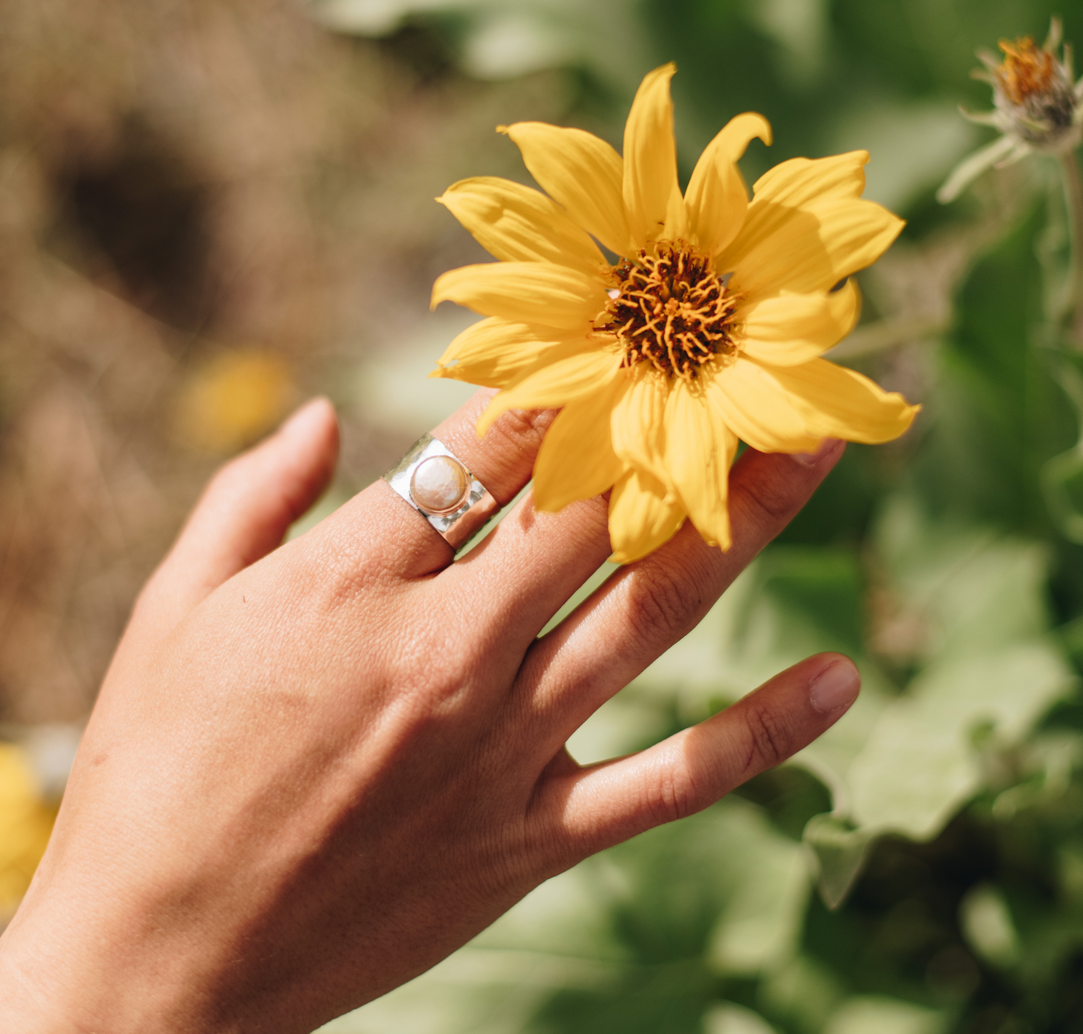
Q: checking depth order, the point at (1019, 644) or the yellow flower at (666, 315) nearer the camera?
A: the yellow flower at (666, 315)
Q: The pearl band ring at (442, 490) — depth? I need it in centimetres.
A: roughly 25.9cm
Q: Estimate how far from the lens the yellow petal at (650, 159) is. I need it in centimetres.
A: roughly 23.8cm
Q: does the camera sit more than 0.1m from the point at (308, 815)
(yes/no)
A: yes
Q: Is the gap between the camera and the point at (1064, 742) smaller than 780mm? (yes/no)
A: yes
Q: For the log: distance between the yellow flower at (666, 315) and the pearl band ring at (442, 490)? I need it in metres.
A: roughly 0.052m
